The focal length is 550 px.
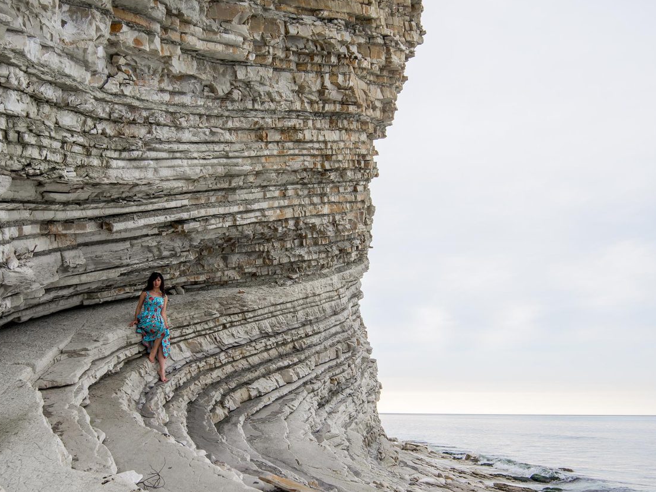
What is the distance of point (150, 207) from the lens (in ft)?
25.9

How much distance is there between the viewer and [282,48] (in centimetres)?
886

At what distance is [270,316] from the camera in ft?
32.9

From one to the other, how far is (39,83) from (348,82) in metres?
5.88

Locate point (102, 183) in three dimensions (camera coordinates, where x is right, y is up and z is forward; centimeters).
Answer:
(-276, 77, 664)

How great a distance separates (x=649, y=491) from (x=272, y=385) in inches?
492

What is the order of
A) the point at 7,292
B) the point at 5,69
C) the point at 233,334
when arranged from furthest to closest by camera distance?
1. the point at 233,334
2. the point at 7,292
3. the point at 5,69

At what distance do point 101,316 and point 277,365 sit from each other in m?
3.22

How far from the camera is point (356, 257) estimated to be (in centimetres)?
1394

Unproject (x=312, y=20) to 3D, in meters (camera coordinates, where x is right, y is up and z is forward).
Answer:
(-0.27, 3.62, 9.13)

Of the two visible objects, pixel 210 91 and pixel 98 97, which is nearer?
pixel 98 97

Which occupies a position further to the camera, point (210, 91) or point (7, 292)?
point (210, 91)

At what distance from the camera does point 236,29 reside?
7.86 meters

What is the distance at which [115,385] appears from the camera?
6.61 metres

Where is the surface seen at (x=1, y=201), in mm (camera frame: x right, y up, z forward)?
(-3325, 449, 5449)

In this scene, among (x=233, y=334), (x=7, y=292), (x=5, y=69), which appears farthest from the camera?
(x=233, y=334)

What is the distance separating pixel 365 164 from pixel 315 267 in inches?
95.6

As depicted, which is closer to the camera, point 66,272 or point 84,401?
point 84,401

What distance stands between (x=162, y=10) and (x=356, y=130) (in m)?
5.26

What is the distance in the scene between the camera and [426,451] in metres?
20.4

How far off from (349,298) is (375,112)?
4551 mm

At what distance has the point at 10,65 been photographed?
486 centimetres

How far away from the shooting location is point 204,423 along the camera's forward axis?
7.26 m
